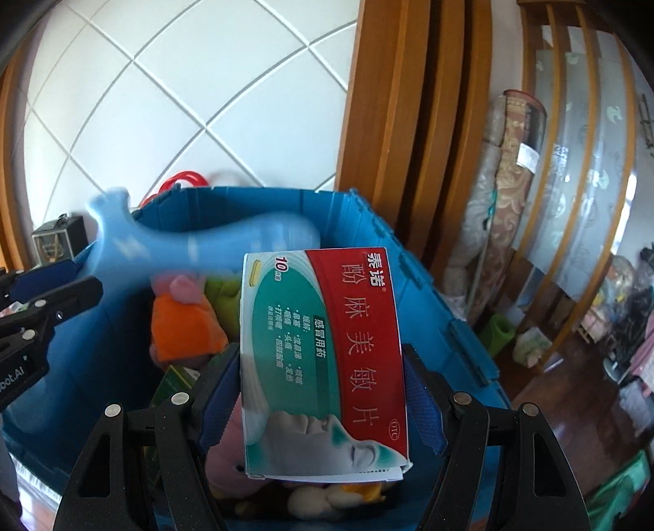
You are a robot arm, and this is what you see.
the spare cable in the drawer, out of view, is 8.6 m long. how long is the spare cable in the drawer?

8.6 m

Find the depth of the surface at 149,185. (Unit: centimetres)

About 68.2 centimeters from the camera.

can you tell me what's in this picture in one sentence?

a black gripper is holding a red, green and white box with chinese writing over a blue bin of soft toys, with a white tiled wall and curved-looking wooden slats behind it.

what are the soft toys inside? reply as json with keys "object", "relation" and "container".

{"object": "soft toys", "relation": "in", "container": "blue bin"}

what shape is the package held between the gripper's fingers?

a rectangular box

